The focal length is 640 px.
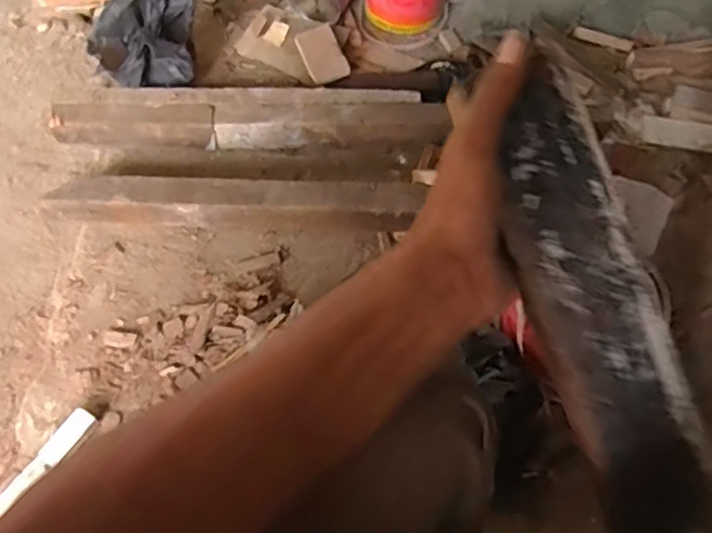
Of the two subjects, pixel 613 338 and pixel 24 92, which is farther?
pixel 24 92

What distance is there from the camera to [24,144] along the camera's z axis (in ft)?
3.380

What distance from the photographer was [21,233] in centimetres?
96.2

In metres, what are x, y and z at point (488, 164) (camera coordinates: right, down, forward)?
(0.067, -0.052, 0.326)

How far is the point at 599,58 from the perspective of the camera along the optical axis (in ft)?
3.703

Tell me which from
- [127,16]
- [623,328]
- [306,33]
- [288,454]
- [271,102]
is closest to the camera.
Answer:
[288,454]

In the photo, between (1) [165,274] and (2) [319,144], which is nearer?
(1) [165,274]

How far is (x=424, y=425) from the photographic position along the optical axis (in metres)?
0.333

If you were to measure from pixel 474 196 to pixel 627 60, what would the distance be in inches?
38.05

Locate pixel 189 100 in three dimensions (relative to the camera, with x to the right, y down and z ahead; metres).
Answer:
(-0.258, -0.257, 0.960)

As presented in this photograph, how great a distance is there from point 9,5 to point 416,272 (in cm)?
121.5

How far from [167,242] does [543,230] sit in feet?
2.239

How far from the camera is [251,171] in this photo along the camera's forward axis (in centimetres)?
101.4

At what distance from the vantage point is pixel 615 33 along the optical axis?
1151mm

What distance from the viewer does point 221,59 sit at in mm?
1095

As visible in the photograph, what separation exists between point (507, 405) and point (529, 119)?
384mm

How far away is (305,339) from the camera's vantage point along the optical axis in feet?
0.986

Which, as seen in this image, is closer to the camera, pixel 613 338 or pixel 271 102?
pixel 613 338

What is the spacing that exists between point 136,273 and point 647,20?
988 millimetres

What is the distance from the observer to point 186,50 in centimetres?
92.3

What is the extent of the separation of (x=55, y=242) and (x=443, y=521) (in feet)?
2.671

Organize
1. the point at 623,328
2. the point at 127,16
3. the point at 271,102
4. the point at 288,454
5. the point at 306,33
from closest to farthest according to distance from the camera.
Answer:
1. the point at 288,454
2. the point at 623,328
3. the point at 127,16
4. the point at 271,102
5. the point at 306,33

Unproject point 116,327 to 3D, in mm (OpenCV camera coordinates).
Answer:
(-322, 81, 837)
